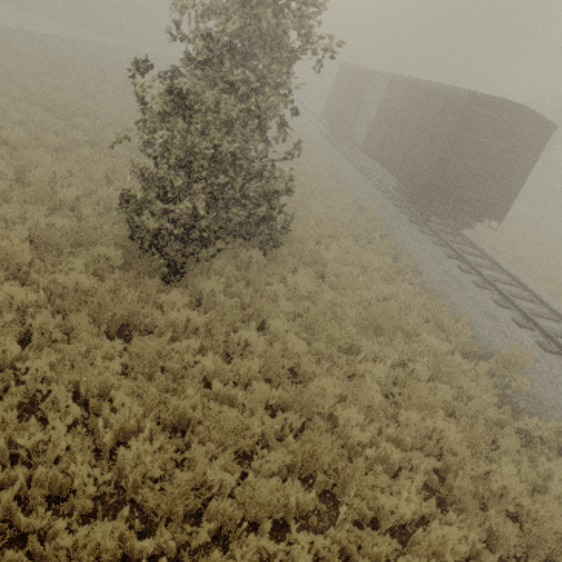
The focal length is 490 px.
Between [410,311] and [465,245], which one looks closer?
[410,311]

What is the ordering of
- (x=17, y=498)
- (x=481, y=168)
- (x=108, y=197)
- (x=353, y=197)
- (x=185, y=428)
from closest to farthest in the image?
1. (x=17, y=498)
2. (x=185, y=428)
3. (x=108, y=197)
4. (x=481, y=168)
5. (x=353, y=197)

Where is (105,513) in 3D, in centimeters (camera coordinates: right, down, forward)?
(-187, 245, 513)

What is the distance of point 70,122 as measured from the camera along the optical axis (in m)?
16.7

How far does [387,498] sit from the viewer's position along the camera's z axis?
6344 mm

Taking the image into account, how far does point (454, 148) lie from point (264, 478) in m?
14.5

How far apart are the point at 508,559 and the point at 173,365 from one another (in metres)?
5.00

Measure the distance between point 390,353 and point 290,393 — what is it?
288 cm

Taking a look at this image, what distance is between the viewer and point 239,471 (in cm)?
609

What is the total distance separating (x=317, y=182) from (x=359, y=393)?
1449 cm

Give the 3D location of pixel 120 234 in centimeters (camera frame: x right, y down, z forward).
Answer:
(-334, -96, 996)

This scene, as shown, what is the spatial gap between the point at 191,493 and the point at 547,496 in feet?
16.7

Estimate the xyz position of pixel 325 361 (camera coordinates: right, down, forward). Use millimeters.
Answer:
(789, 1471, 9218)

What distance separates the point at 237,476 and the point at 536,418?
588 cm

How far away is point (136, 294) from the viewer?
8.34 metres

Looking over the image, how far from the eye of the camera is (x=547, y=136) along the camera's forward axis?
1742cm

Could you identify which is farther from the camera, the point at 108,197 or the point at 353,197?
the point at 353,197

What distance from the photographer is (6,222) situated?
31.1 feet

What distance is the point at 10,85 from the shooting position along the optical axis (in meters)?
18.2

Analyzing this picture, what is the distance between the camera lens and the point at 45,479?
16.3 feet

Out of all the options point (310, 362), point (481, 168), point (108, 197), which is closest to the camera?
point (310, 362)

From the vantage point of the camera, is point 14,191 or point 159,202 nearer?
point 159,202
